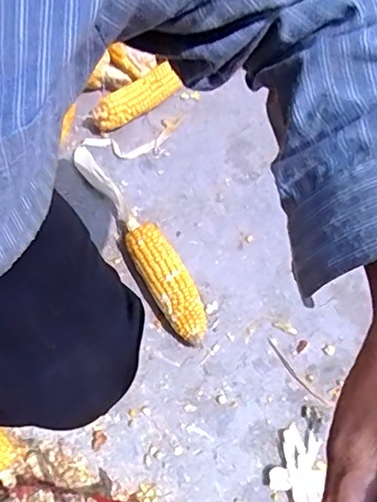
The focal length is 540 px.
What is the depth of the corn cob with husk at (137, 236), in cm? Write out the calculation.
Endpoints: (82, 145), (199, 345)
True span ≈ 31.4 cm
Span in pixels = √((199 - 82)² + (345 - 145)²) = 232 px
Depth = focal length · true span / span in pixels = 540 · 31.4 / 232 = 73.1 cm
